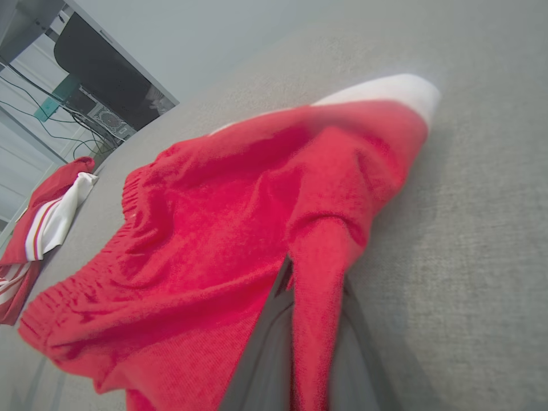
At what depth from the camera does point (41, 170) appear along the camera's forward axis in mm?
1728

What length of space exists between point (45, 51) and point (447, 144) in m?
2.10

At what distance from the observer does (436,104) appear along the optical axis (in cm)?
12.0

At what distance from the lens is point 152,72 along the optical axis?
785 mm

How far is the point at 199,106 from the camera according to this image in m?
0.36

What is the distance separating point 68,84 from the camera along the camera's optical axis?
3.473 feet

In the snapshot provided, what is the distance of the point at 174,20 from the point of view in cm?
64.4

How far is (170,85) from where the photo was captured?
818mm

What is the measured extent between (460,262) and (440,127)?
0.201 feet

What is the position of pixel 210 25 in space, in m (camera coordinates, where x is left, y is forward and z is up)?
(0.139, 0.633, 0.397)

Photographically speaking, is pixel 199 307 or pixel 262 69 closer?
pixel 199 307

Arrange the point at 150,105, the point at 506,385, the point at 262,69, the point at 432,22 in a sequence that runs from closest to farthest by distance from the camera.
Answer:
the point at 506,385, the point at 432,22, the point at 262,69, the point at 150,105

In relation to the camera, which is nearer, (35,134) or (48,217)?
(48,217)

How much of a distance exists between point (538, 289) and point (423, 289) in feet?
0.10

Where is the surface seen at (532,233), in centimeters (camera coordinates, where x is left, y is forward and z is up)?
(-7.8, 7.6, -0.8)

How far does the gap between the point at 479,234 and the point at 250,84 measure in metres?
0.26

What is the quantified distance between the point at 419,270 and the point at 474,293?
0.02m

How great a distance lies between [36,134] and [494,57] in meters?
1.55

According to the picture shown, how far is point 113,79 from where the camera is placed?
109.5 cm

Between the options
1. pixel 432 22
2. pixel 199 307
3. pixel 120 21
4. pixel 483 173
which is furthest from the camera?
pixel 120 21

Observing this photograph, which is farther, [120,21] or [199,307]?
[120,21]

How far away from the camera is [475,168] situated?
0.10m

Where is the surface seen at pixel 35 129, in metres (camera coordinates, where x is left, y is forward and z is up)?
(0.965, 1.224, 0.309)
